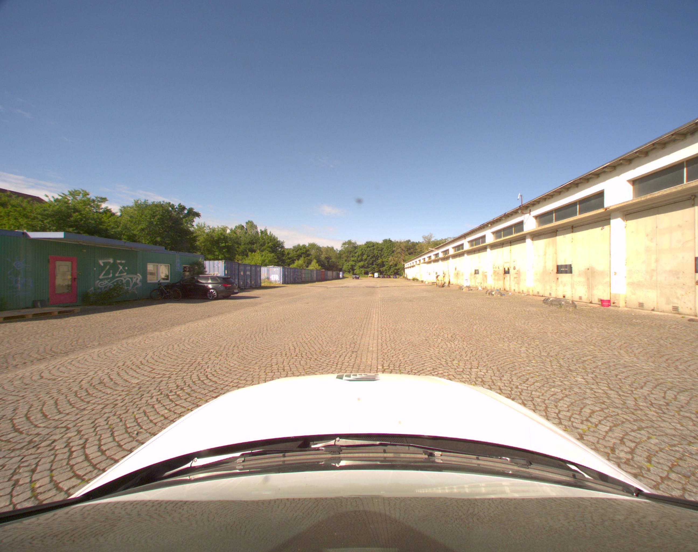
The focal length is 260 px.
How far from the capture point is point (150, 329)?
24.4 feet

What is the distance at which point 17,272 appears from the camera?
974cm

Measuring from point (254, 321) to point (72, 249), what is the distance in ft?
33.3

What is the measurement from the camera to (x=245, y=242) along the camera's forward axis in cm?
7142

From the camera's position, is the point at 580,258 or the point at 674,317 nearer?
the point at 674,317

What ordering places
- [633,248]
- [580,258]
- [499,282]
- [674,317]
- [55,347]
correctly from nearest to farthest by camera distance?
[55,347], [674,317], [633,248], [580,258], [499,282]

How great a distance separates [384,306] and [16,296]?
14275 millimetres

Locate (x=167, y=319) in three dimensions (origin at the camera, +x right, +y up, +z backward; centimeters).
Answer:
(-632, -151, -886)

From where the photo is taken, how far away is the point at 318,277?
62736 millimetres

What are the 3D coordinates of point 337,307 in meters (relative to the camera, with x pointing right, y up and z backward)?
(-0.74, -1.47, -11.95)

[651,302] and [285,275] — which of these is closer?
[651,302]

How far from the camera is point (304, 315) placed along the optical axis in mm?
9494

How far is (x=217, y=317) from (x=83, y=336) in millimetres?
3445

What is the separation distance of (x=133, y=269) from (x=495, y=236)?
2525cm

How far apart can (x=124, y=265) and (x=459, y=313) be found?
55.6 feet

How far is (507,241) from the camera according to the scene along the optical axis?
19.3 meters

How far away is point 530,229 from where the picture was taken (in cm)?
1605

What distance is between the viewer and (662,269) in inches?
343

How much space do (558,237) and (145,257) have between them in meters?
23.1

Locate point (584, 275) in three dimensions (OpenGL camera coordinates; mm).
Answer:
(10628, -55, -12029)

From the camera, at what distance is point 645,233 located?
365 inches

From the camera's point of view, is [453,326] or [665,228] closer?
[453,326]

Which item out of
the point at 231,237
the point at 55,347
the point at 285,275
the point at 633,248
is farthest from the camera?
the point at 231,237
